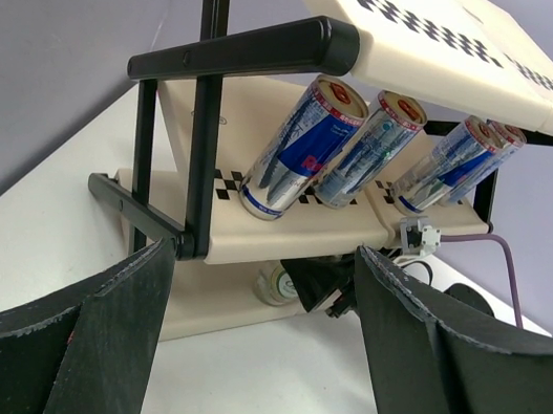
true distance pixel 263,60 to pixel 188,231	16 centimeters
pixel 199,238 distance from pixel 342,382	39 centimeters
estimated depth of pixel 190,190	33 centimeters
